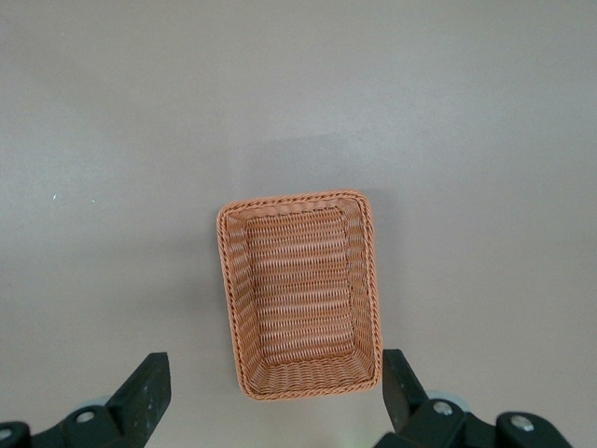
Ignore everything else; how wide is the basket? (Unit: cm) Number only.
24

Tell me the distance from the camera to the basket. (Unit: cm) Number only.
63

